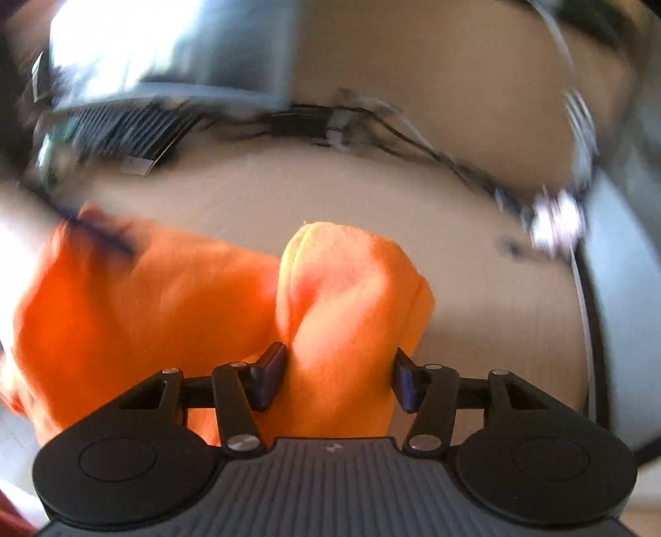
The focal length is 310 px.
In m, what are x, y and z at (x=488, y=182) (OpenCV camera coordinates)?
(0.228, -0.149, 0.402)

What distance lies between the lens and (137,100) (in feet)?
1.15

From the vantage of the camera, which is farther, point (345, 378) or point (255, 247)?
point (255, 247)

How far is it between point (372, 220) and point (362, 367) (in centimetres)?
24.2

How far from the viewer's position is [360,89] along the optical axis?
0.40m

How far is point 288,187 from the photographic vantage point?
1.177 feet

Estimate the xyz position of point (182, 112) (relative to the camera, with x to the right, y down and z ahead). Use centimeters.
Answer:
(-23.1, -26.1, 38.2)

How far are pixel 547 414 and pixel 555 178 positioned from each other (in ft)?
1.42

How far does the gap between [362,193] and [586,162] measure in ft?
1.06

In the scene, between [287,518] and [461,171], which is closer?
[287,518]

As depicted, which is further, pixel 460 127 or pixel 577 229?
pixel 460 127

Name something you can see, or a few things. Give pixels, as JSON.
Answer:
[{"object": "orange garment", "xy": [165, 314]}]

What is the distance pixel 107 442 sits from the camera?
0.154 ft

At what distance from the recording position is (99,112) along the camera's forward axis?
0.41 meters

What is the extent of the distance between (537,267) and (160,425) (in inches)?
15.34

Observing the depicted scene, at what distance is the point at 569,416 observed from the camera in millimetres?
55

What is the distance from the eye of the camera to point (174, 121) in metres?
0.37

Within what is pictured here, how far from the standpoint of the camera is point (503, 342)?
24.2cm
